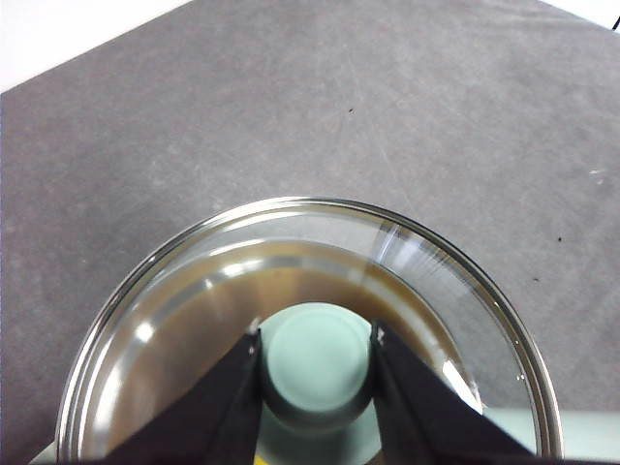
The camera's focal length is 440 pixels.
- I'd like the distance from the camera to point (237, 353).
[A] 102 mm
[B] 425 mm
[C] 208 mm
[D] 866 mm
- [A]
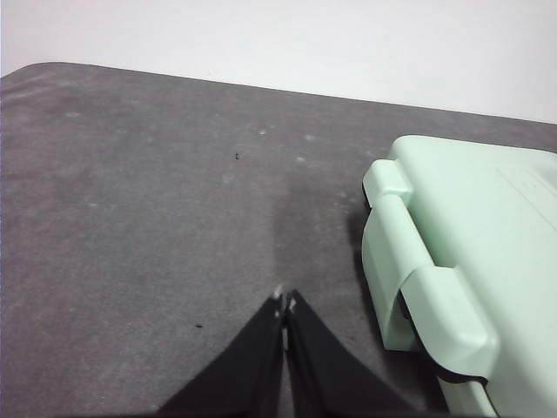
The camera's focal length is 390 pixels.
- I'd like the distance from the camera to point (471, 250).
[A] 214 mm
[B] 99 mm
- [A]
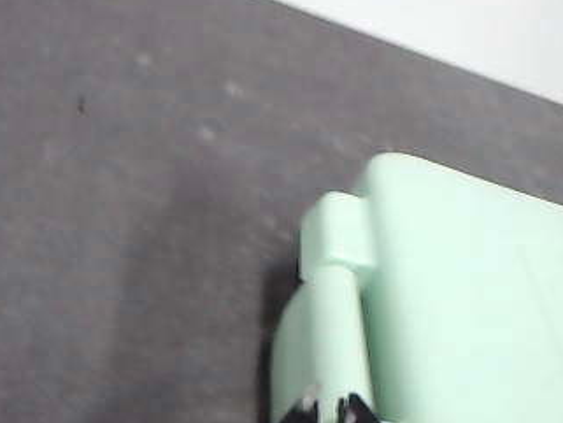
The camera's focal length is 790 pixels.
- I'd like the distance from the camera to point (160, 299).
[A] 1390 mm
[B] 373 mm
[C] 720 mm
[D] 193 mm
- [B]
